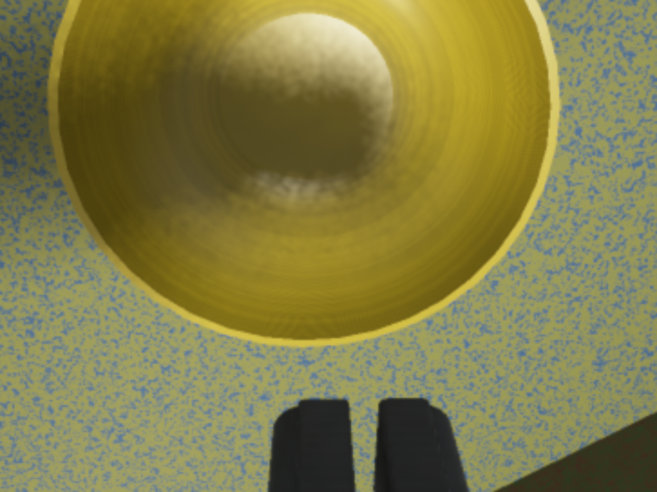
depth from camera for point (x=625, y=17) Estimated at 24.0 cm.
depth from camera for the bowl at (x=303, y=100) Estimated at 24.7 cm.
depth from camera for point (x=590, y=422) Estimated at 33.6 cm.
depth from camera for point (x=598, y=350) Estimated at 31.4 cm.
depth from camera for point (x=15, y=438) Estimated at 32.6 cm.
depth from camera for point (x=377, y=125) Estimated at 25.3 cm.
